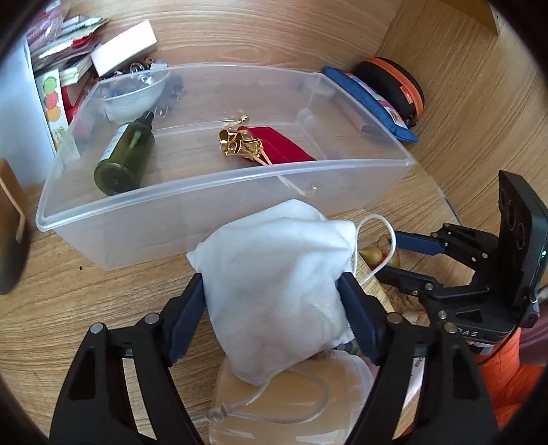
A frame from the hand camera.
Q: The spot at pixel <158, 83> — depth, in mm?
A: Approximately 148 mm
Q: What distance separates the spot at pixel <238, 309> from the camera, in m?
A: Approximately 0.088 m
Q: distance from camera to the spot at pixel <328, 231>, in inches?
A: Approximately 4.3 in
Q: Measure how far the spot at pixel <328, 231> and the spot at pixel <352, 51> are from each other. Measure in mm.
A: Approximately 423 mm
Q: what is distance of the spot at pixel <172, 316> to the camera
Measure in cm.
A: Approximately 7.3 cm
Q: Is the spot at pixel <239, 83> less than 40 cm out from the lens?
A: Yes
